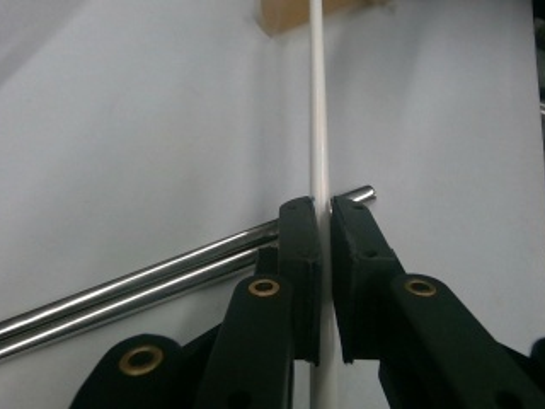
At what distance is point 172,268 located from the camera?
0.12 m

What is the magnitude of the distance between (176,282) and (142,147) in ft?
0.19

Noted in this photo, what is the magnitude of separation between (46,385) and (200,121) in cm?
10.4

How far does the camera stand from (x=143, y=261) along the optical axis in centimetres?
12.6

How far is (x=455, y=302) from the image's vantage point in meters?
0.06

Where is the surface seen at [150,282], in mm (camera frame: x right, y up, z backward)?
(-39, -25, -122)

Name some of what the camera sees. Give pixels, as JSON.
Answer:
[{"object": "thin white stick", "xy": [319, 103]}]

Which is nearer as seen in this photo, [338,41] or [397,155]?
[397,155]

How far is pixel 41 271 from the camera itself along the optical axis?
0.12 m

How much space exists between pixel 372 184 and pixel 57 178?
119 mm

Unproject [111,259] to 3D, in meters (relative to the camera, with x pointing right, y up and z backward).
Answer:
(-0.053, -0.018, -0.125)

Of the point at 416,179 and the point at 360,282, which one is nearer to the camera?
the point at 360,282

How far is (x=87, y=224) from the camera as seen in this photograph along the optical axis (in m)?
0.13

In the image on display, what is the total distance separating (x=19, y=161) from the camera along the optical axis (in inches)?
5.41

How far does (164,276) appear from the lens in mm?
123

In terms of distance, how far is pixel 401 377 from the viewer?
0.07 m

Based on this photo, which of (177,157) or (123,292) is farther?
(177,157)

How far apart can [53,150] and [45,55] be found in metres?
0.05
